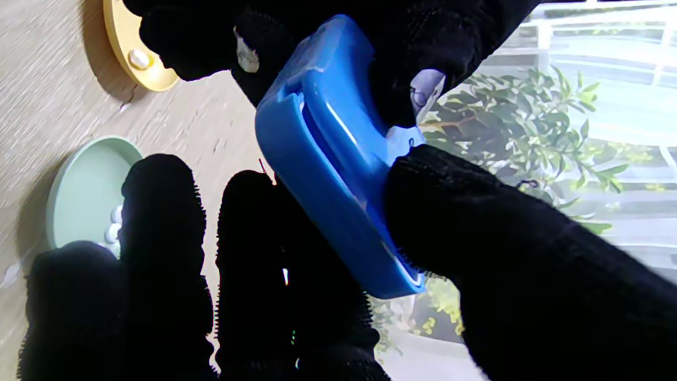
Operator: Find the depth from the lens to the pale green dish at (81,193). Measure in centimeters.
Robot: About 24.3 cm from the camera.
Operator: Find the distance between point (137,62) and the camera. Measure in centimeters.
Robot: 27.3 cm or so.
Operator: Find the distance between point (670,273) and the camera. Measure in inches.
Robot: Around 23.0 in.
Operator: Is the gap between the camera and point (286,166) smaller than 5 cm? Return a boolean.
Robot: false
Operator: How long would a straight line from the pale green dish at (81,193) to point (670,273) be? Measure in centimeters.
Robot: I get 68.7 cm.
